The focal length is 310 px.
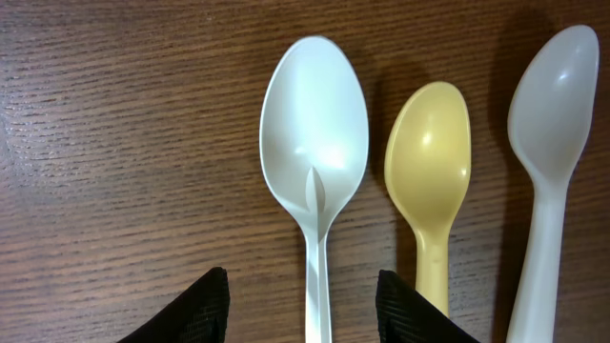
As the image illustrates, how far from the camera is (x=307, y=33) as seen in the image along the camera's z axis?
0.356 feet

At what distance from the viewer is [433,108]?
0.10m

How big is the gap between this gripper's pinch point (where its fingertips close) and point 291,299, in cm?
4.2

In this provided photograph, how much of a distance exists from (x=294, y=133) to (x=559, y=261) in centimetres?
12.3

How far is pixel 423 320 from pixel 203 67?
100 millimetres

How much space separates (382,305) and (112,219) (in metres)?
0.10

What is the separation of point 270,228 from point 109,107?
0.240 feet

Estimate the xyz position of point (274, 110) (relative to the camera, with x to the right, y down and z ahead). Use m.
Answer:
(-0.009, -0.020, 0.102)

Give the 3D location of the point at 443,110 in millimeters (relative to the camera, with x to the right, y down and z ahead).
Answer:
(48, -20, 105)

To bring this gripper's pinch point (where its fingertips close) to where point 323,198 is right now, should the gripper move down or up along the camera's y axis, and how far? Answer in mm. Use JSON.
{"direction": "up", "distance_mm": 25}

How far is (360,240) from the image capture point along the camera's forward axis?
0.420ft

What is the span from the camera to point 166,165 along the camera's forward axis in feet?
0.38

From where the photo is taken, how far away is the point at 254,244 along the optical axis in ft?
0.41

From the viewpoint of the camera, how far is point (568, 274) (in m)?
0.14

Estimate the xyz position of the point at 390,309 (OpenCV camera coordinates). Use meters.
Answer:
(0.023, 0.036, 0.080)

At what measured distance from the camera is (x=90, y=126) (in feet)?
0.36

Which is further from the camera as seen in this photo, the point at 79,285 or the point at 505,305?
the point at 505,305

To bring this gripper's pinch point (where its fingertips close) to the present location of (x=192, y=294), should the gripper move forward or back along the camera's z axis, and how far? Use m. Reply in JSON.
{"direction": "back", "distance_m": 0.022}

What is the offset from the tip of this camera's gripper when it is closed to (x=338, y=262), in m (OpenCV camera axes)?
(0.016, 0.004, 0.035)

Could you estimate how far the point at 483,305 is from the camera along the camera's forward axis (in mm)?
141

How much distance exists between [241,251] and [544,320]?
0.438 ft

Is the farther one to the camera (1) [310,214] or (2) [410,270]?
(2) [410,270]

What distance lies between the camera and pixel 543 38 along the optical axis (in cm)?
11.7

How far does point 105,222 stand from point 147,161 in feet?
0.10

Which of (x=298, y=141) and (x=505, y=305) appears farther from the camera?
(x=505, y=305)
